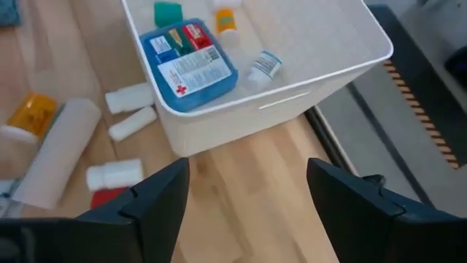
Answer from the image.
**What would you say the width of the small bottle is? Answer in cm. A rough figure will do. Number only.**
5

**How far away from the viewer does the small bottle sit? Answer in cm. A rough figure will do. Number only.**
45

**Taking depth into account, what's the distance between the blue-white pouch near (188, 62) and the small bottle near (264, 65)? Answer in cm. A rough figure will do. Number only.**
14

